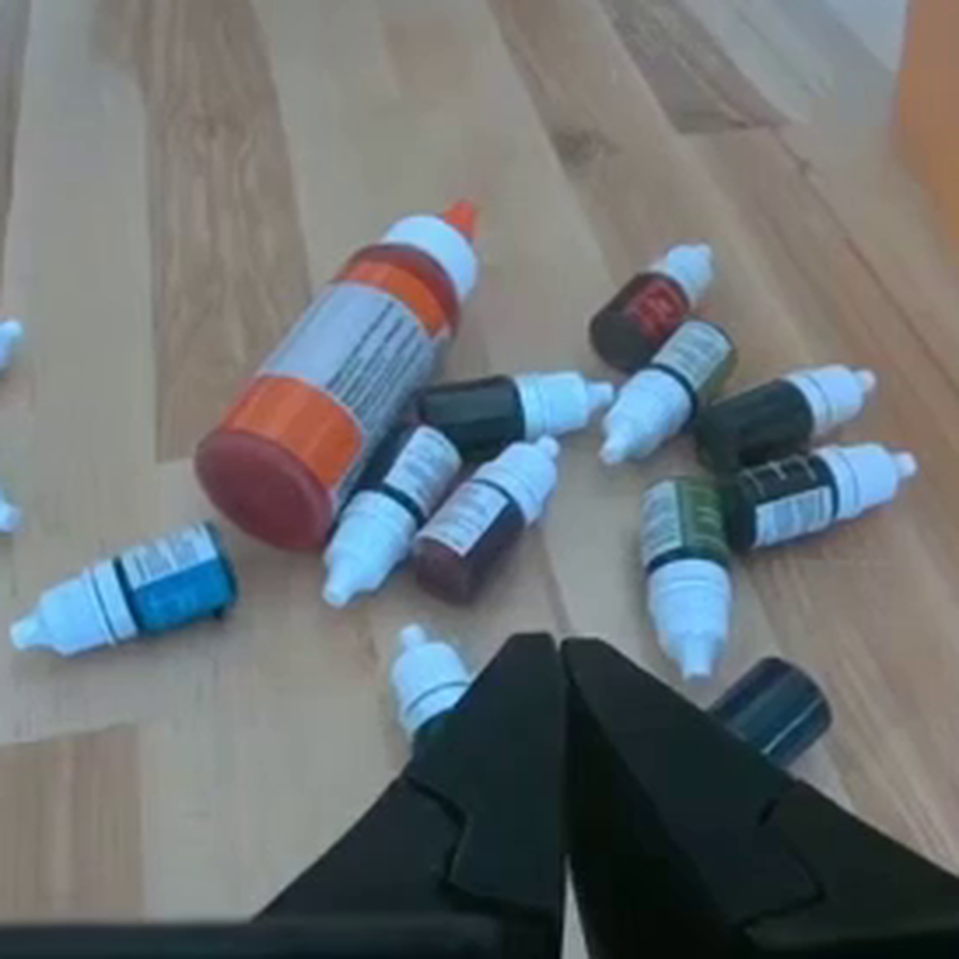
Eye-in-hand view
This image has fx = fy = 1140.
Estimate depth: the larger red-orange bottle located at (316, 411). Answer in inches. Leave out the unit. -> 10.1
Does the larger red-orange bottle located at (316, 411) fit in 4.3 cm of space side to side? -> Yes.
